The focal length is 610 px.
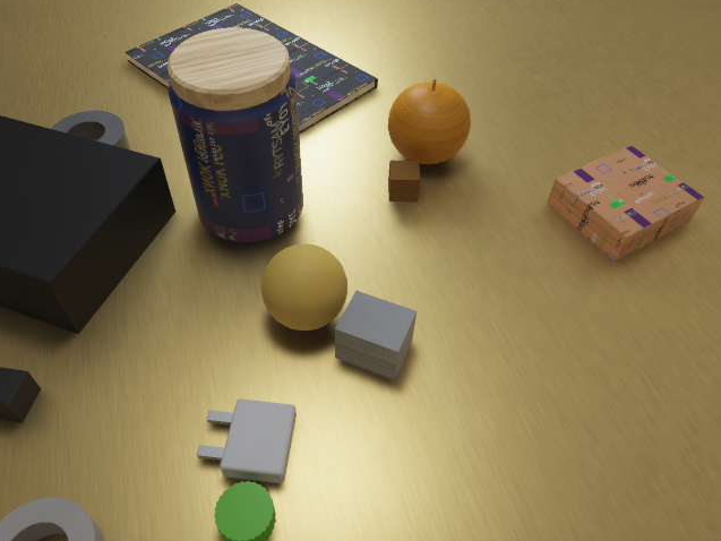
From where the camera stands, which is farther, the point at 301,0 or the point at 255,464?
the point at 301,0

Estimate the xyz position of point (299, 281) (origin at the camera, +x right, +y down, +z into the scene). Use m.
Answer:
(-0.037, 0.007, 0.373)

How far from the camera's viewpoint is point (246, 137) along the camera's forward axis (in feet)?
1.263

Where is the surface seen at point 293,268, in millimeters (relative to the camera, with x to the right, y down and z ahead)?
(-41, -1, 376)

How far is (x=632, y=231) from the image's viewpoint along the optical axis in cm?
44.3

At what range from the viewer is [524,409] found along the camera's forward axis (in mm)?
380

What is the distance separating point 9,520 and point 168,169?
29.8 centimetres

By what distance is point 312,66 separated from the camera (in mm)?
604

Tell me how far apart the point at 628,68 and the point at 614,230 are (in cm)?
27.1

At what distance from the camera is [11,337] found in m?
0.403

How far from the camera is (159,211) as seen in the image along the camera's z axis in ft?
1.504

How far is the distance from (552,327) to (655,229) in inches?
4.66

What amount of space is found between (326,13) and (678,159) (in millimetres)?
402

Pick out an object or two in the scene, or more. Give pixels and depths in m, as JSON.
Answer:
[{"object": "cap", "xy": [245, 515], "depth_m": 0.319}, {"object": "box", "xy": [17, 216], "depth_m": 0.399}, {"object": "jar", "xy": [239, 131], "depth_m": 0.381}, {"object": "block", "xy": [6, 394], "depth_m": 0.350}]

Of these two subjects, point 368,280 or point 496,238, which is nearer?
point 368,280

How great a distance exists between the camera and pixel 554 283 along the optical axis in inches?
17.53

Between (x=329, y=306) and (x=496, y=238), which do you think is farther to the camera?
(x=496, y=238)

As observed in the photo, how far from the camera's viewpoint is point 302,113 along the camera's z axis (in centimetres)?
55.3
